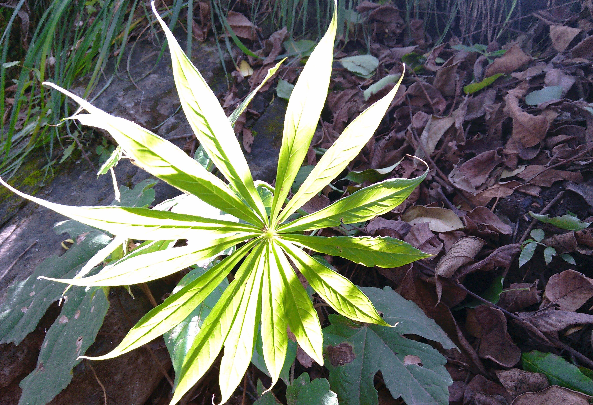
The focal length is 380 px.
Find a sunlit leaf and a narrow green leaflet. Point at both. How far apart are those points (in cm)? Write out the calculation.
Sunlit leaf: pixel (304, 114), depth ~ 23.5 cm
Narrow green leaflet: pixel (165, 158), depth ~ 22.0 cm
Difference across the image ~ 8.7 cm
Depth difference = 23.5 - 22.0 = 1.5 cm
Total distance = sqrt(difference across the image**2 + depth difference**2) = sqrt(8.7**2 + 1.5**2) = 8.8 cm
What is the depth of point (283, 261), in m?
0.261
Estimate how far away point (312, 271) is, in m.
0.258
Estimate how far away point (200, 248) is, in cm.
24.0
